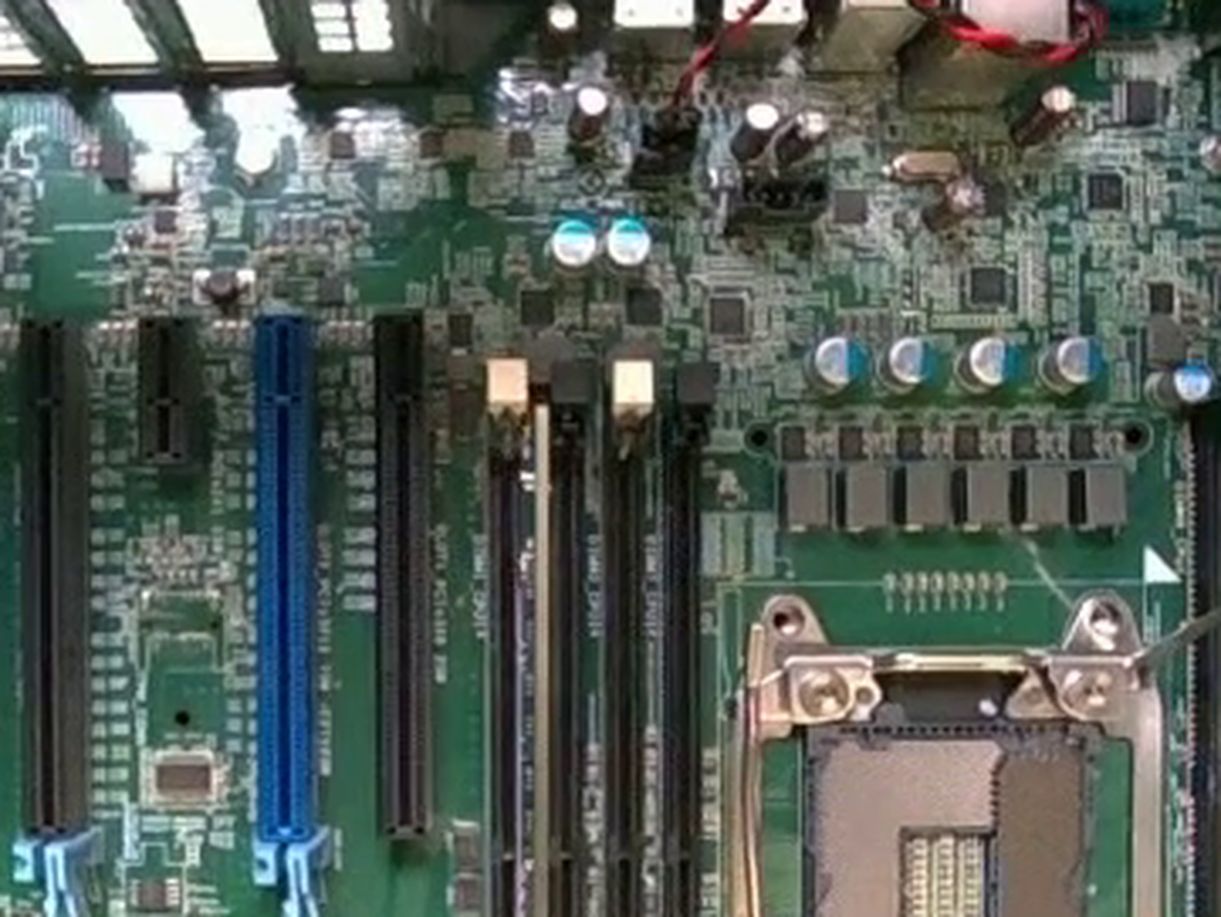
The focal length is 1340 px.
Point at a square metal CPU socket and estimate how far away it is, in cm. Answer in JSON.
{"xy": [948, 834], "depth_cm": 23.4}
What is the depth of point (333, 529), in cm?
23.7
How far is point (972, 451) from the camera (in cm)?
23.4
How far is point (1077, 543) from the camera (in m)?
0.234
